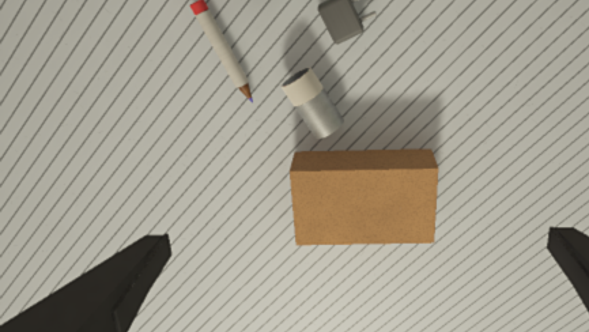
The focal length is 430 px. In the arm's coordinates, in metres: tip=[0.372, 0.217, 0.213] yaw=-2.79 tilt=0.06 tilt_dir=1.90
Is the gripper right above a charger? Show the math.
Charger: pixel (343, 17)
Spot straight below the gripper: (353, 33)
Error right in the picture ≈ -0.009 m
Error up in the picture ≈ 0.014 m
Picture right, in the arm's axes = (cos(yaw), sin(yaw)) = (cos(-2.79), sin(-2.79)) = (-0.939, -0.344)
Picture up, in the arm's axes = (-sin(yaw), cos(yaw)) = (0.344, -0.939)
Move = error right · picture right + error up · picture up = -0.009 · (-0.939, -0.344) + 0.014 · (0.344, -0.939) = (0.013, -0.010) m
Target = tip + move = (0.372, 0.217) + (0.013, -0.010) = (0.385, 0.207) m
Distance to move = √(0.013² + (-0.010)²) = 0.016 m
Lined up (within 0.02 m)? 0.016 < 0.02, so yes
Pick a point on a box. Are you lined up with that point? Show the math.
Box: pixel (363, 196)
Spot straight below the gripper: (353, 33)
Error right in the picture ≈ 0.006 m
Error up in the picture ≈ -0.156 m
Picture right, in the arm's axes = (cos(yaw), sin(yaw)) = (cos(-2.79), sin(-2.79)) = (-0.939, -0.344)
Picture up, in the arm's axes = (-sin(yaw), cos(yaw)) = (0.344, -0.939)
Move = error right · picture right + error up · picture up = 0.006 · (-0.939, -0.344) + (-0.156) · (0.344, -0.939) = (-0.059, 0.144) m
Target = tip + move = (0.372, 0.217) + (-0.059, 0.144) = (0.313, 0.361) m
Distance to move = √((-0.059)² + 0.144²) = 0.156 m
Lined up (within 0.02 m)? 0.156 ≥ 0.02, so no
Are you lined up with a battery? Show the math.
Battery: pixel (313, 102)
Spot straight below the gripper: (353, 33)
Error right in the picture ≈ -0.038 m
Error up in the picture ≈ -0.061 m
Picture right, in the arm's axes = (cos(yaw), sin(yaw)) = (cos(-2.79), sin(-2.79)) = (-0.939, -0.344)
Picture up, in the arm's axes = (-sin(yaw), cos(yaw)) = (0.344, -0.939)
Move = error right · picture right + error up · picture up = -0.038 · (-0.939, -0.344) + (-0.061) · (0.344, -0.939) = (0.015, 0.070) m
Target = tip + move = (0.372, 0.217) + (0.015, 0.070) = (0.387, 0.287) m
Distance to move = √(0.015² + 0.070²) = 0.072 m
Lined up (within 0.02 m)? 0.072 ≥ 0.02, so no
